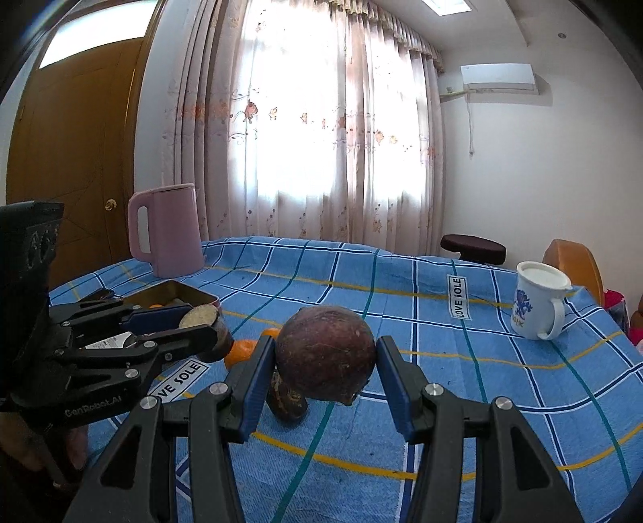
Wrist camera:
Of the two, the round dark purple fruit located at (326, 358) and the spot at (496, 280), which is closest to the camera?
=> the round dark purple fruit located at (326, 358)
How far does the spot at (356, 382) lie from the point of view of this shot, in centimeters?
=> around 10.3 centimeters
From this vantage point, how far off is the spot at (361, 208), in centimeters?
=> around 161.8 centimeters
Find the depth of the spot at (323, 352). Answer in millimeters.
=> around 98 millimeters
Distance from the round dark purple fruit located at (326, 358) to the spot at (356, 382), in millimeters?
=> around 20 millimeters
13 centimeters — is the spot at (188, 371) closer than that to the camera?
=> no
